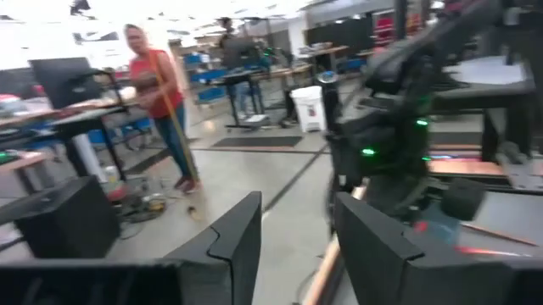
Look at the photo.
| nearest pick (pixel <41, 126>, pixel <259, 79>) | pixel <41, 126> |
| farther from camera (pixel <37, 138> vs pixel <19, 51>) | pixel <19, 51> |
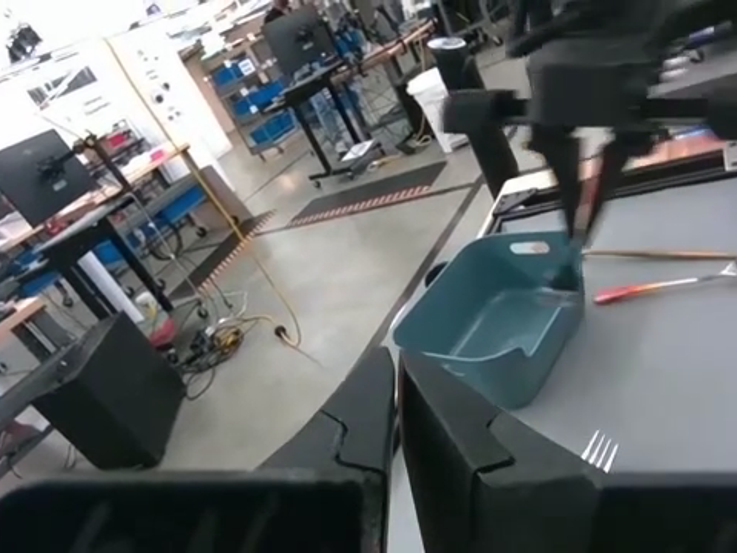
| nearest pick (pixel <195, 349>, pixel <627, 463>) | pixel <627, 463> |
| farther from camera (pixel <372, 255> vs pixel <667, 177>) | pixel <372, 255> |
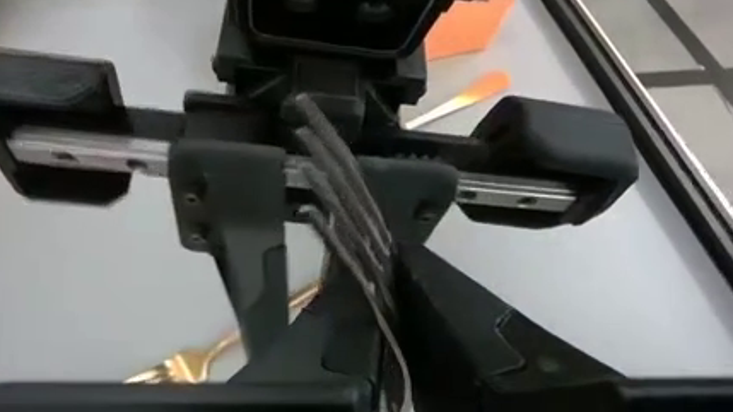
| nearest pick (pixel <697, 223>, pixel <393, 156>) | pixel <393, 156> |
| farther from camera (pixel <33, 269> vs pixel <57, 180>) | pixel <33, 269> |
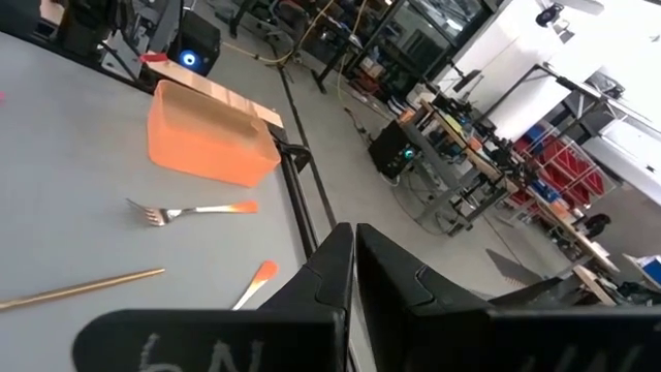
| nearest pick (pixel <71, 132>, pixel <367, 124>) | pixel <71, 132> |
| farther from camera (pixel <503, 129> vs pixel <54, 177>) | pixel <503, 129> |
